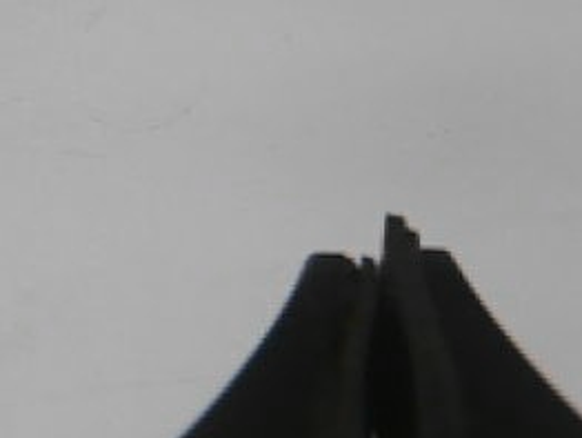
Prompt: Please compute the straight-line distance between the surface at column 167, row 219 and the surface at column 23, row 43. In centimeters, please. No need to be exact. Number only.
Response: 10

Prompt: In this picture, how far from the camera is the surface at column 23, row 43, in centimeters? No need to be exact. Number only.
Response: 41

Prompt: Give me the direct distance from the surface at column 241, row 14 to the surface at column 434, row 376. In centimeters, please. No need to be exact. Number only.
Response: 35

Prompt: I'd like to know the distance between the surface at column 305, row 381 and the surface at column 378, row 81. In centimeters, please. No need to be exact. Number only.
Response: 32

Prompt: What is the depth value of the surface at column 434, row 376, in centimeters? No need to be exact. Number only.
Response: 9

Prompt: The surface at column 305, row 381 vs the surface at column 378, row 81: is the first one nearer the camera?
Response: yes

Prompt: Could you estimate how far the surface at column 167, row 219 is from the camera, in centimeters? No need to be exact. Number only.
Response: 38

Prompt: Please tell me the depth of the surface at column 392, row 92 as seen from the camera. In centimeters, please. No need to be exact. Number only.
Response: 40

